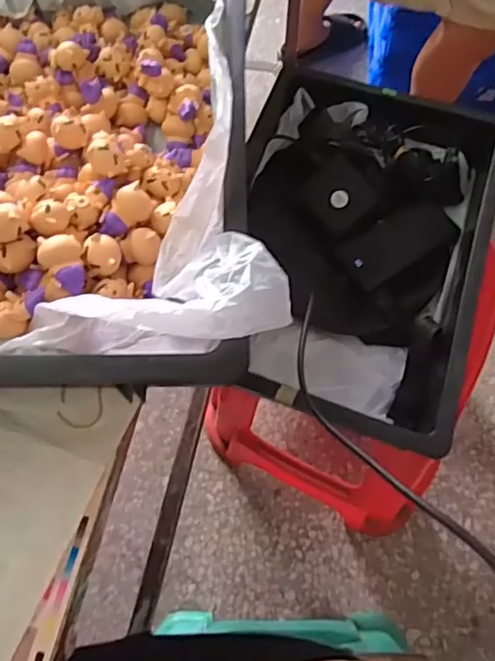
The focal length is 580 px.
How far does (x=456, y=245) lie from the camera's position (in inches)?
27.99

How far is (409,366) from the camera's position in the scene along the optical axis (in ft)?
2.13

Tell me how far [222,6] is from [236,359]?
0.31m

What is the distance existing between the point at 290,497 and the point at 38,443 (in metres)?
0.71

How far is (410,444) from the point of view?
1.852ft

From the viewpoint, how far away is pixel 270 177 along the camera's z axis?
0.73 meters

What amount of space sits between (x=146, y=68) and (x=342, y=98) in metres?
0.35

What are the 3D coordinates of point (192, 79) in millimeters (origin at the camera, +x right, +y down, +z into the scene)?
(-53, -238, 519)

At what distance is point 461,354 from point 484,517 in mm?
582

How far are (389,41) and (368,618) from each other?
1148mm

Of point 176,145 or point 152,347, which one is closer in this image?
point 152,347

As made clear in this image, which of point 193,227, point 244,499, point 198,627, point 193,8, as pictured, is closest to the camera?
point 193,227

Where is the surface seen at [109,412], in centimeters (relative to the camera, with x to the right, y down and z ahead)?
(-10.3, 5.8, 44.0)

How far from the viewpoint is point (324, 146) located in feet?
2.21

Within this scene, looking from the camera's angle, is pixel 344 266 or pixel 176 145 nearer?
pixel 176 145

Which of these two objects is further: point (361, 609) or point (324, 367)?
point (361, 609)

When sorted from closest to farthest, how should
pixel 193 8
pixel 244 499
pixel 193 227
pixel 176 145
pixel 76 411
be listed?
pixel 193 227 < pixel 76 411 < pixel 176 145 < pixel 193 8 < pixel 244 499

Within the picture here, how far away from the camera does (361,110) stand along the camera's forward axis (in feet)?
2.46

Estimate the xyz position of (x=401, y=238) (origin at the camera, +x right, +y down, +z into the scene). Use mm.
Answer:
(194, -119, 725)

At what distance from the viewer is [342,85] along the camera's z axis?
29.05 inches

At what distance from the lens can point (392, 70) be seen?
1289 millimetres

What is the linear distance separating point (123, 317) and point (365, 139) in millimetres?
535

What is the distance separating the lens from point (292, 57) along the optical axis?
121.9 centimetres
